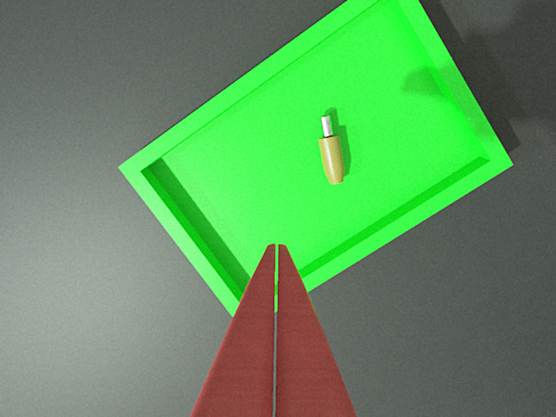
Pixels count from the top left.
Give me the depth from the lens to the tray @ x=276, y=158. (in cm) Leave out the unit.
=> 24.2
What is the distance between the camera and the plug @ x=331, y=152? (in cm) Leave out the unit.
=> 23.0
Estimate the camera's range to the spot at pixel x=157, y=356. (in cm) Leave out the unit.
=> 27.5
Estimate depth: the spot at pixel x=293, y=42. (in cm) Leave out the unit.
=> 21.6
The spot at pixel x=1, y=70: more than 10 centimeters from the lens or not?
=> yep
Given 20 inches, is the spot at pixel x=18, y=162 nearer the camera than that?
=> yep
